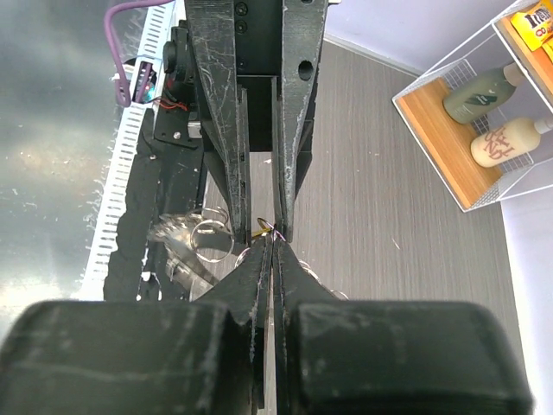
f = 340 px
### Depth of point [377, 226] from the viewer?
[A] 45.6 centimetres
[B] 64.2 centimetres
B

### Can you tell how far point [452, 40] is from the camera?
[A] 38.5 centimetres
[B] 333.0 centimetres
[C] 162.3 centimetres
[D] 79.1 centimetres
D

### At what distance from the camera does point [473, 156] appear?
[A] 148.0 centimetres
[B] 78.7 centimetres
B

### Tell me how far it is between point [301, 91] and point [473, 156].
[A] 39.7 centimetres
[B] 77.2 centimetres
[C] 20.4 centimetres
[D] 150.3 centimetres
B

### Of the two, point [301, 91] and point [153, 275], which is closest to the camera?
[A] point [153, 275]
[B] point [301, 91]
B

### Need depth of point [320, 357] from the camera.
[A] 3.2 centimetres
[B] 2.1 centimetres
A

